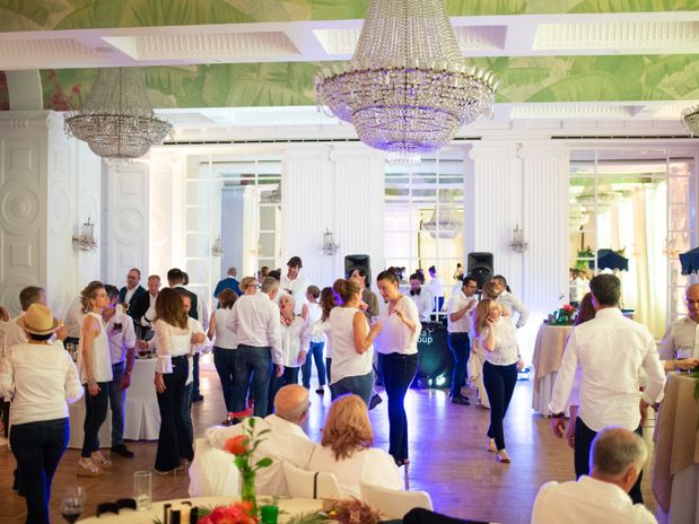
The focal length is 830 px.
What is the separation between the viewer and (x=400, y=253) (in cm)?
1714

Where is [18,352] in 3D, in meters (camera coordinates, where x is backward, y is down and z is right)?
(-5.01, 0.55, -2.00)

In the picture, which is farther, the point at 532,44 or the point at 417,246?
the point at 417,246

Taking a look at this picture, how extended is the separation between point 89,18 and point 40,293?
8.58 feet

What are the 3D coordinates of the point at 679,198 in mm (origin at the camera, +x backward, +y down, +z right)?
(-16882, -1301, 6725)

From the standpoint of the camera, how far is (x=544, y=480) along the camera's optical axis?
6.68 meters

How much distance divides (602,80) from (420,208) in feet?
23.0

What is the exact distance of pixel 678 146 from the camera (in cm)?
1430

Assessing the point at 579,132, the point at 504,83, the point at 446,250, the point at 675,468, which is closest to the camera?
the point at 675,468

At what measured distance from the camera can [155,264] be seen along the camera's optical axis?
15226mm

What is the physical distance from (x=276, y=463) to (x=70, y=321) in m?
4.69

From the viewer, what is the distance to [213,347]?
28.2 feet

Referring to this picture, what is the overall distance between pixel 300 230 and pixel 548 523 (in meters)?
11.7

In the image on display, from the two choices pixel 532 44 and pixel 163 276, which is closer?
pixel 532 44

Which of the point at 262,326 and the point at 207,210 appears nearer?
the point at 262,326

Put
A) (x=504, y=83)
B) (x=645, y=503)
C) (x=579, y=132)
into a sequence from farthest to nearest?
(x=579, y=132), (x=504, y=83), (x=645, y=503)

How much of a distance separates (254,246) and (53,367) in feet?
35.9

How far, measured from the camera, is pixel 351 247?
572 inches

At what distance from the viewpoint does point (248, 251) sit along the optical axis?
17552mm

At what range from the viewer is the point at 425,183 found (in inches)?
672

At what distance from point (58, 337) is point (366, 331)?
2.83m

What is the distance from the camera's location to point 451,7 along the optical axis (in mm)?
7167

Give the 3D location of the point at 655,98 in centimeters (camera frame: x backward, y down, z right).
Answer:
(-1038, -204, 383)
